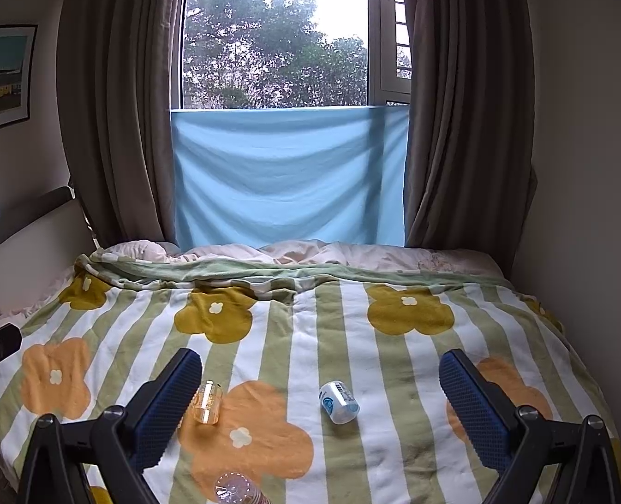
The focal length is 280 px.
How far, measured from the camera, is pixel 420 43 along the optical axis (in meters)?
0.782

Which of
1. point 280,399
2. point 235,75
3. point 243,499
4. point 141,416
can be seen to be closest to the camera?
point 141,416

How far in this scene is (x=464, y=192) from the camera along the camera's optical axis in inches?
39.36

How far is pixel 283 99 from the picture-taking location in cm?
109.5

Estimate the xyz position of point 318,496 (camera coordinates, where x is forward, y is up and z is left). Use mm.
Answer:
(336, -400, -10)

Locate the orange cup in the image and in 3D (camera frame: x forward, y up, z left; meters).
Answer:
[207, 403], at (0.474, -0.294, 0.205)

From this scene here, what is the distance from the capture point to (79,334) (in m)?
0.587

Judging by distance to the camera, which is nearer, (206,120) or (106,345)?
(106,345)

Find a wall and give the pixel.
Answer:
(595, 234)

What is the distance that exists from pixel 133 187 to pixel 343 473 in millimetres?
1193

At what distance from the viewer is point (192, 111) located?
103.7 centimetres

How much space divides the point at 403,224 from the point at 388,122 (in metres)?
0.464

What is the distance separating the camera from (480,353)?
1.823ft

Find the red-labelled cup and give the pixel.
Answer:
(244, 503)

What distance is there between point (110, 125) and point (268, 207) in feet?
2.655

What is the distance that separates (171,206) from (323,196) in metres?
0.682

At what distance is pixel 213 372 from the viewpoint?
593mm

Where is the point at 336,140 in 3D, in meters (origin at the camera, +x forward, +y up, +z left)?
(1.120, 0.469, -0.104)

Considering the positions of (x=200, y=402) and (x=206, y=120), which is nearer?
(x=200, y=402)

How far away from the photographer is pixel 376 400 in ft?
1.703
